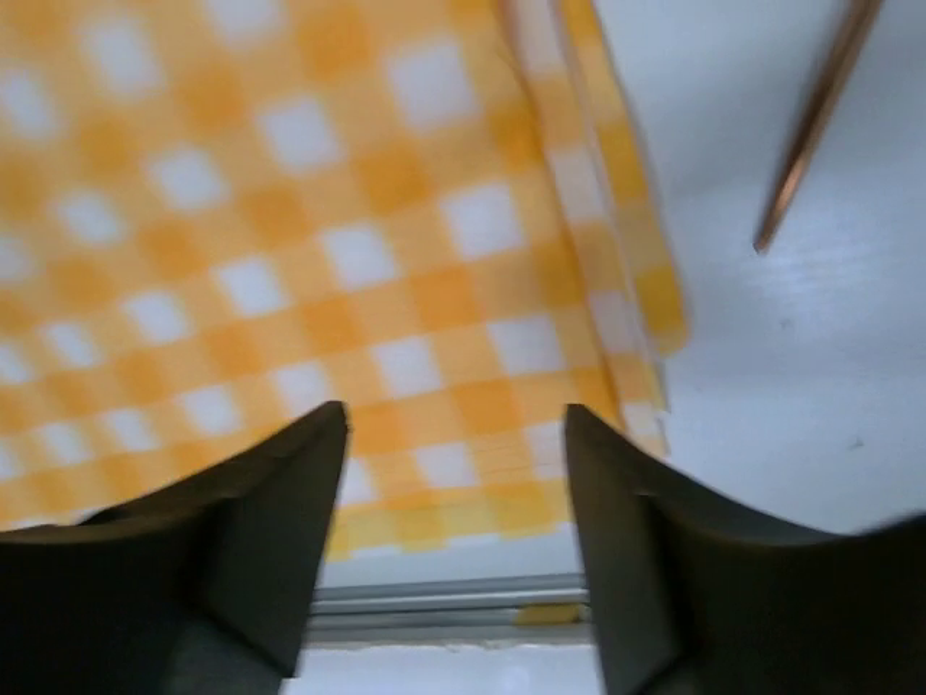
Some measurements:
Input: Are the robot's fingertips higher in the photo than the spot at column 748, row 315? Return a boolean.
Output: False.
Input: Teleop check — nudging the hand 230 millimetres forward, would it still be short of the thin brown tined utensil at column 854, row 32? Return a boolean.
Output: false
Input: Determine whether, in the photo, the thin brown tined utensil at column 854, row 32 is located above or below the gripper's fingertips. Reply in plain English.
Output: The thin brown tined utensil at column 854, row 32 appears above the gripper's fingertips in the photo.
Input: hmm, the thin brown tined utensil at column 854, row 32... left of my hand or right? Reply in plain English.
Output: The thin brown tined utensil at column 854, row 32 lies to the gripper's right.
